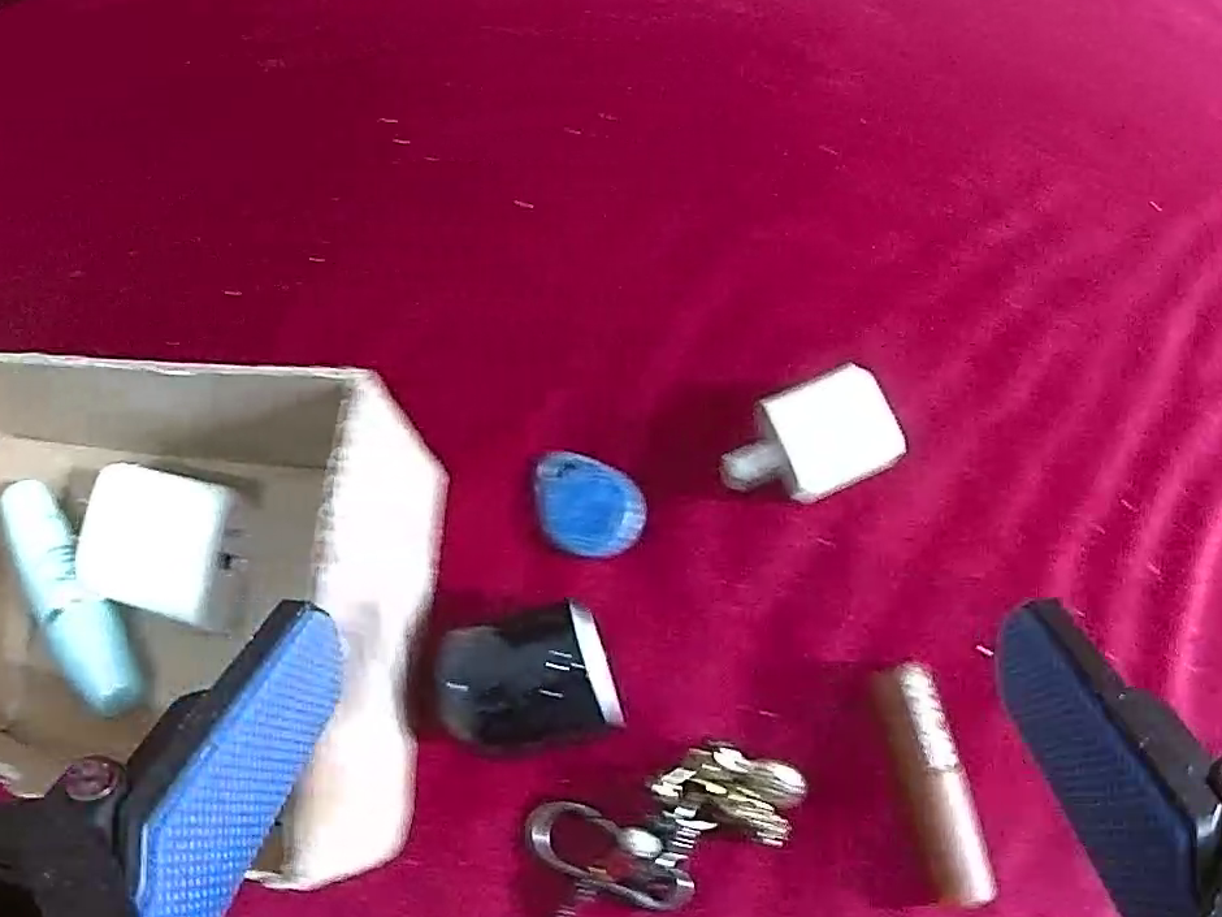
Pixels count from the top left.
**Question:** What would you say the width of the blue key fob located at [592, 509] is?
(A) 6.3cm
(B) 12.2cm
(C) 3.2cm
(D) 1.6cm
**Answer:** C

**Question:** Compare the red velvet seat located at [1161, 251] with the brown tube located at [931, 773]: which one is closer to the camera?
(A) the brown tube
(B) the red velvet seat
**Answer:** A

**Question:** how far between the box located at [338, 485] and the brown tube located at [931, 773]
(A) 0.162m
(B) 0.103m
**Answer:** A

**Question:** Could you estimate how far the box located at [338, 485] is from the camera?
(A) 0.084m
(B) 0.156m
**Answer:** B

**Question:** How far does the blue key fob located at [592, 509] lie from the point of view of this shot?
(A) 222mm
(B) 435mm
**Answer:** A

